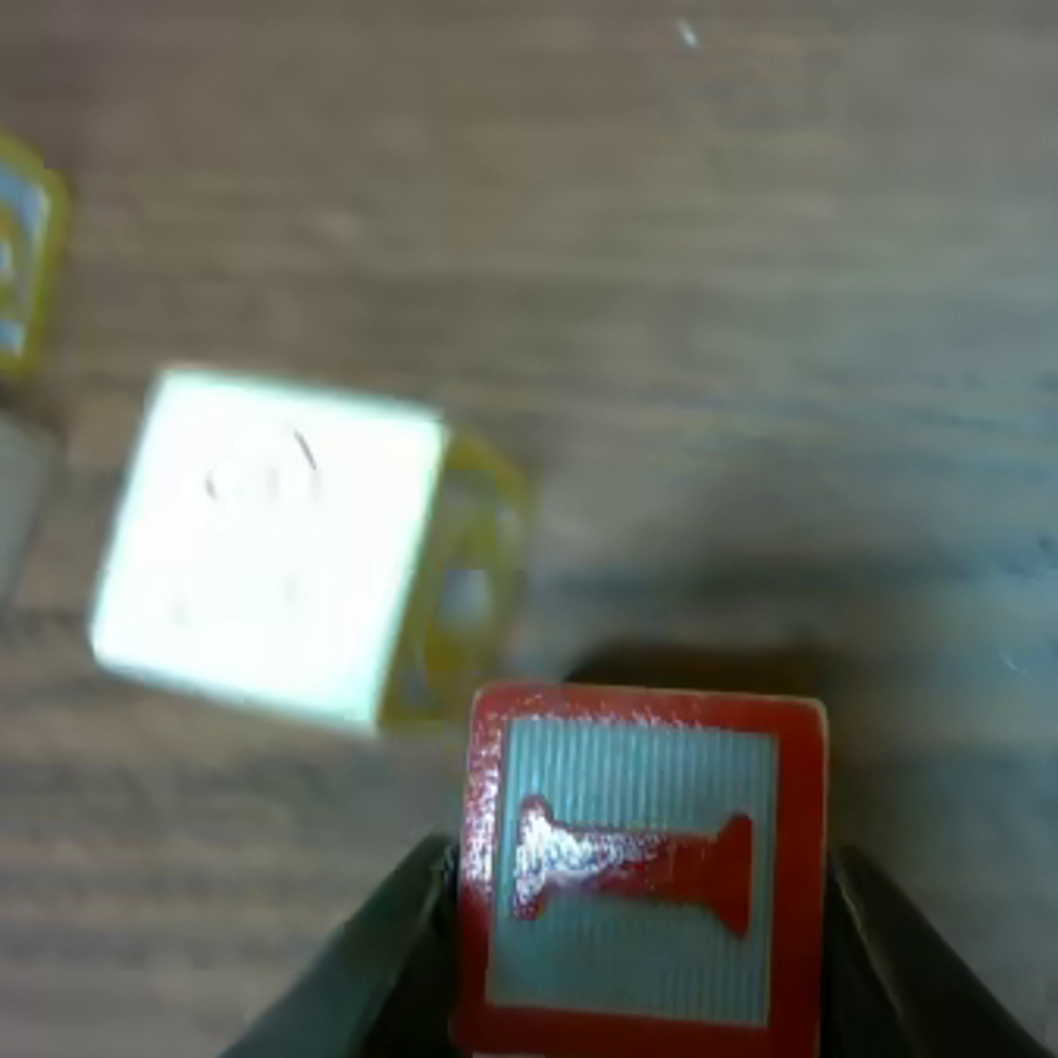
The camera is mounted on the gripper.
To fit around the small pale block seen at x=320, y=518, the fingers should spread 1.6 inches.
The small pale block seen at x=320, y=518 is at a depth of 3.7 inches.
